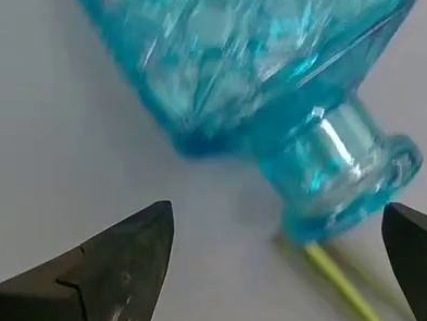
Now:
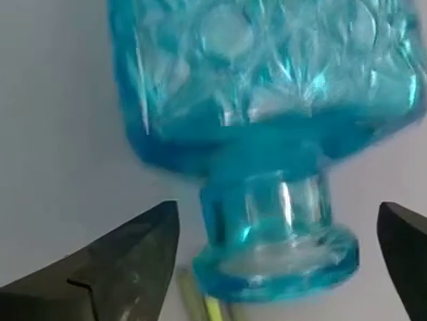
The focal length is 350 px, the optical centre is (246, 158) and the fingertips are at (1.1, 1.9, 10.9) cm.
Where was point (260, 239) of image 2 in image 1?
[327, 176]
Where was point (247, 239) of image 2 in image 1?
[318, 181]
